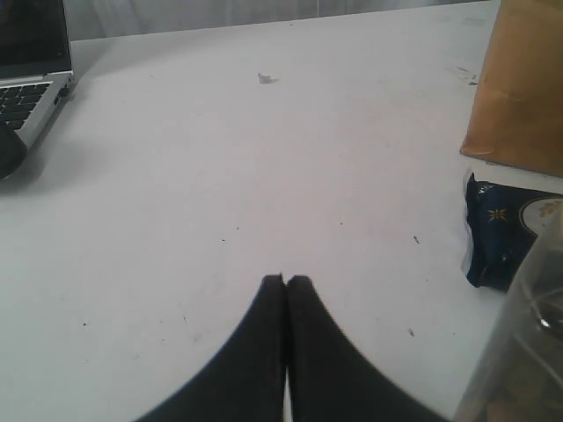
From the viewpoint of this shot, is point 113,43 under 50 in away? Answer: yep
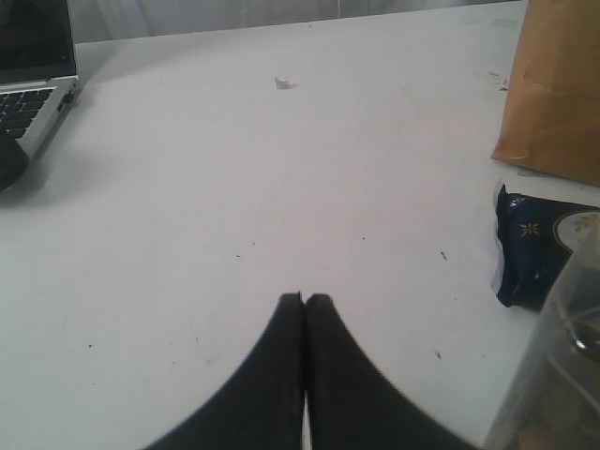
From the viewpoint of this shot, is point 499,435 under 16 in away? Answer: yep
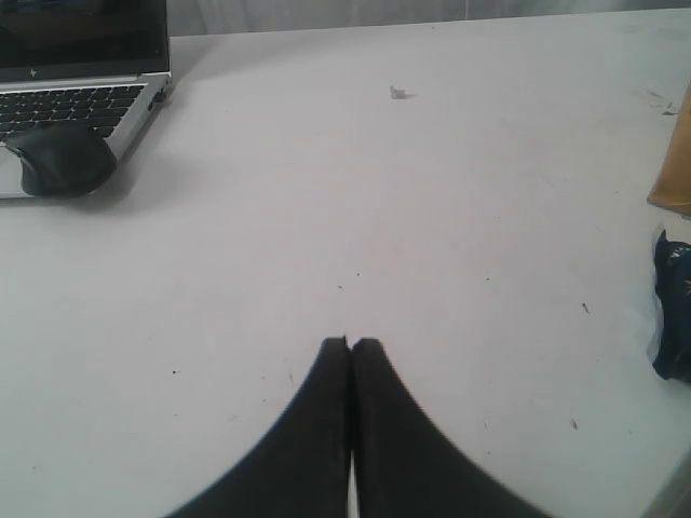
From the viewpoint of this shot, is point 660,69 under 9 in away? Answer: nope
